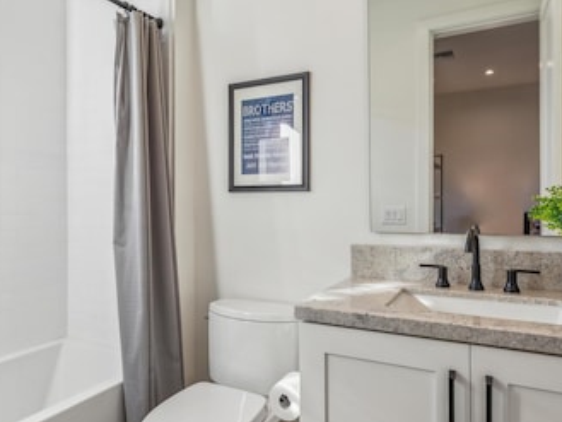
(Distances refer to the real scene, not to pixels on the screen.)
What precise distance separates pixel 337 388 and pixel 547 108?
114 cm

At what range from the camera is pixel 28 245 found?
229 centimetres

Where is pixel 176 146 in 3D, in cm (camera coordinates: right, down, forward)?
(-49, -30, 210)

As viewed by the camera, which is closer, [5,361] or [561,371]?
[561,371]

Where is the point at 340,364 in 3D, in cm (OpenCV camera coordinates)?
(16, 41, 129)

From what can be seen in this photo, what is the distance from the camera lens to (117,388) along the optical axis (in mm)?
1898

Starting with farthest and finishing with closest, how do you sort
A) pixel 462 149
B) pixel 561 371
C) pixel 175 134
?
pixel 175 134 → pixel 462 149 → pixel 561 371

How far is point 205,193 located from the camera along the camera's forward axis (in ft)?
7.21

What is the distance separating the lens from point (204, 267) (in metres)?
2.21

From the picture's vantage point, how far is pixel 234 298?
2.13 metres

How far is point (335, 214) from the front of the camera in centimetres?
191

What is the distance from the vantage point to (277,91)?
198 cm

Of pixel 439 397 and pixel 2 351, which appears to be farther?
pixel 2 351

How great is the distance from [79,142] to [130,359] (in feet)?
3.87

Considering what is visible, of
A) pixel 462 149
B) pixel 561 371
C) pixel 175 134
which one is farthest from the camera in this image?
pixel 175 134

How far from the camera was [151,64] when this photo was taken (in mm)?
1972

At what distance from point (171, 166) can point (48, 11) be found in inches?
45.3

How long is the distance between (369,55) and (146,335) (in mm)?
1440

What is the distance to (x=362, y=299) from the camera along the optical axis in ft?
4.64

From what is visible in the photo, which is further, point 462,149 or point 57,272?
point 57,272

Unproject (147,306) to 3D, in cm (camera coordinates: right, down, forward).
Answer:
(-55, 39, 191)

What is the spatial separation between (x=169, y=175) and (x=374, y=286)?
100 centimetres

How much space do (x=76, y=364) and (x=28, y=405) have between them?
262 millimetres
